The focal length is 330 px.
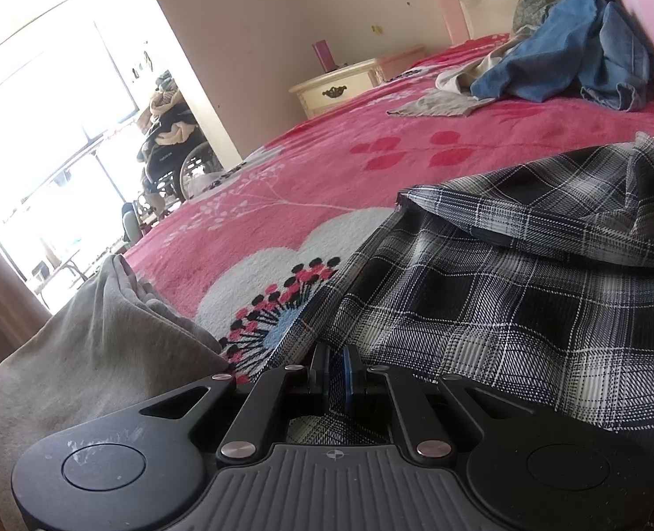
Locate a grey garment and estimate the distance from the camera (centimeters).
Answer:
[97, 339], 20.4 centimeters

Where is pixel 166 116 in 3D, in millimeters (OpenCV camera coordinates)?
(-902, -836, 1557)

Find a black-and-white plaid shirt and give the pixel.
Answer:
(512, 304)

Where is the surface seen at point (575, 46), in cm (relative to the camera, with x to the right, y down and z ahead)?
(33.5, -30.6, 27.5)

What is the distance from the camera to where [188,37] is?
118.6cm

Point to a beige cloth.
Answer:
[437,104]

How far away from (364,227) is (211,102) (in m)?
1.448

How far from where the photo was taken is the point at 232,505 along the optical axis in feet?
0.143

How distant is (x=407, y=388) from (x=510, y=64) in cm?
47.0

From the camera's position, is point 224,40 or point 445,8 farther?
point 224,40

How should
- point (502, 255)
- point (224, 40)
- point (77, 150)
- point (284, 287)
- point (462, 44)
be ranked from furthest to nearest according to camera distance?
point (77, 150)
point (224, 40)
point (462, 44)
point (284, 287)
point (502, 255)

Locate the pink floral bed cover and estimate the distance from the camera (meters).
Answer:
(335, 172), 0.376 meters

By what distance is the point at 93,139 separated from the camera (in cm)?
217.7

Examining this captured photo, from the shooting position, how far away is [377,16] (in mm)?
1244

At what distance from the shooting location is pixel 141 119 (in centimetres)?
165.1

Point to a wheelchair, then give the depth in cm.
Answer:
(172,146), 164.9 cm

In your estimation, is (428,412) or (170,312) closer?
(428,412)

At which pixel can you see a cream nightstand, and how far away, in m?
[340,88], 1.246 m

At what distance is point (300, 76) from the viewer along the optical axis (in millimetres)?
1502

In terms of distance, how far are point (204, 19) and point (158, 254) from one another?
4.810 ft

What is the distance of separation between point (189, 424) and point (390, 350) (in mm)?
101

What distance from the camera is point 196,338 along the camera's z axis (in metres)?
0.170

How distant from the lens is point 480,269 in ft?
0.516
